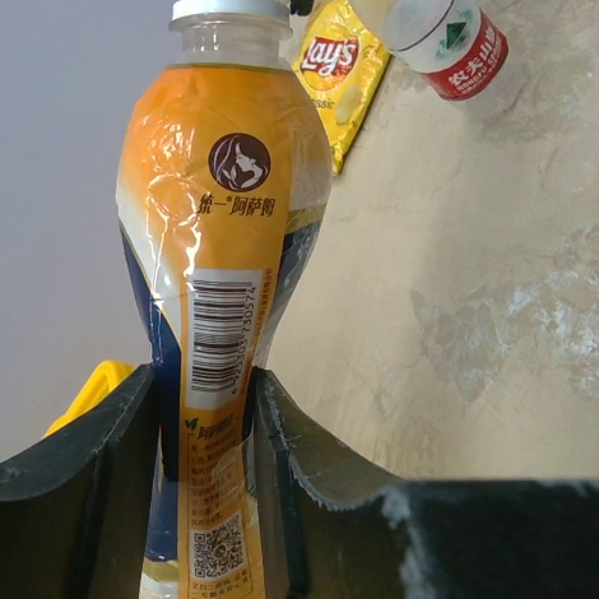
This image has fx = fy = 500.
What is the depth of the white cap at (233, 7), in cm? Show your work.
True span ~ 2.7 cm
Edges: (174, 6), (287, 9)
Span in the image = sqrt((287 - 174)**2 + (9 - 6)**2) = 113 px
Distance from the camera = focal length * true span / span in the image = 500 * 2.7 / 113 = 11.9 cm
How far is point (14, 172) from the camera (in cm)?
60.8
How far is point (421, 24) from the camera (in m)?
0.357
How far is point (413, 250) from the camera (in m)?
0.476
